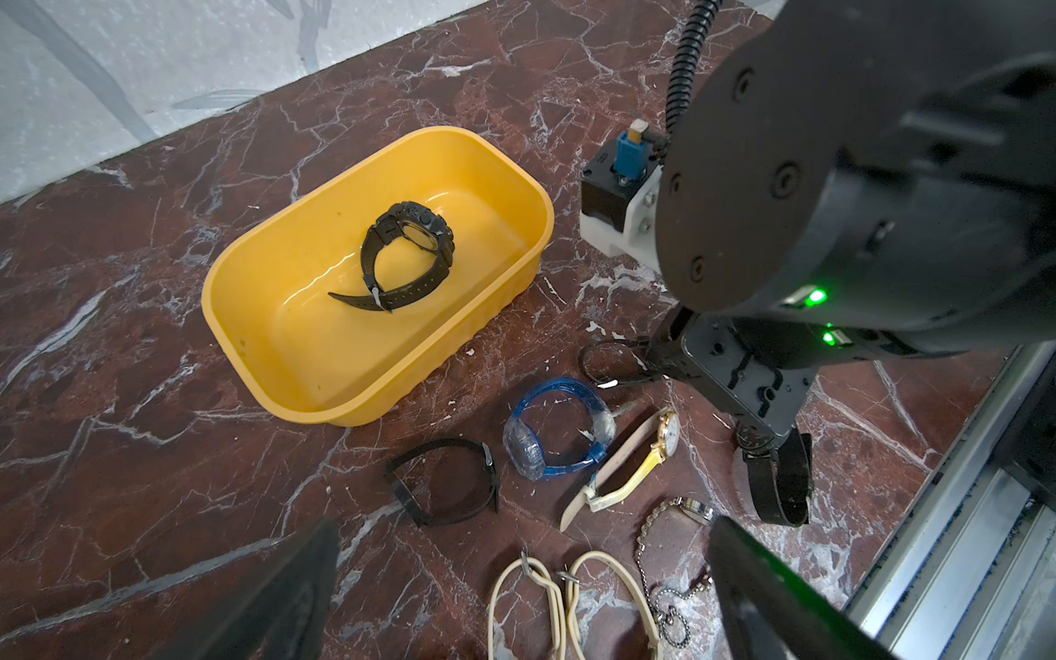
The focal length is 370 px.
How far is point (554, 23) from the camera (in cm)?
52.2
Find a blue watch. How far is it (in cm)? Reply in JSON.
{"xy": [522, 443], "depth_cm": 24.5}
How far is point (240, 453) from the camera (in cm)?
27.4
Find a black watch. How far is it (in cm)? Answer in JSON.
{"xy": [408, 221], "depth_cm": 31.0}
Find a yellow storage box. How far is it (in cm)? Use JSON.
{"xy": [328, 361], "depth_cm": 30.1}
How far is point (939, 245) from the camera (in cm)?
6.7
